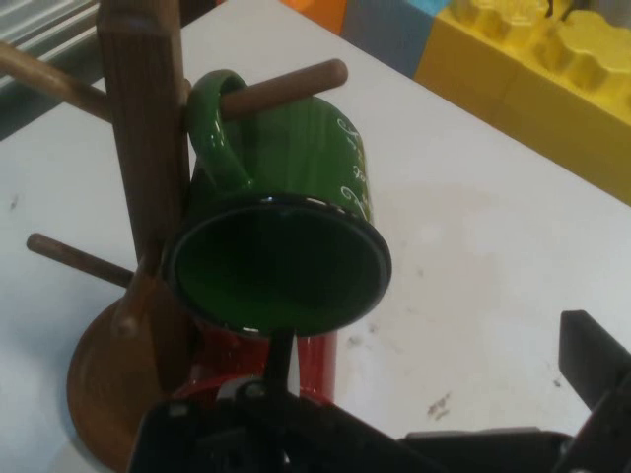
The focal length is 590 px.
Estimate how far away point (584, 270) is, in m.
0.55
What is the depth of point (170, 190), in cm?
23.5
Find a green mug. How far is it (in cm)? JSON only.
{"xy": [279, 248], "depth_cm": 29.2}
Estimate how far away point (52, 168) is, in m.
0.53
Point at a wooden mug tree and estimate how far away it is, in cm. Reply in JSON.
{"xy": [130, 362], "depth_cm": 42.1}
